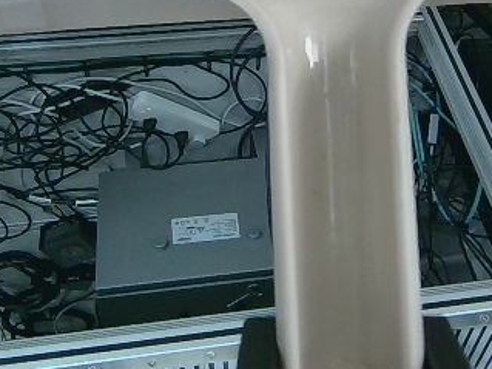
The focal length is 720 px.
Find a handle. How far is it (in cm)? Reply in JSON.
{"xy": [347, 311], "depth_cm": 14.5}
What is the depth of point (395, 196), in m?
0.143
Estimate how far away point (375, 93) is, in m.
0.148
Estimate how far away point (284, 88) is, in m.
0.150
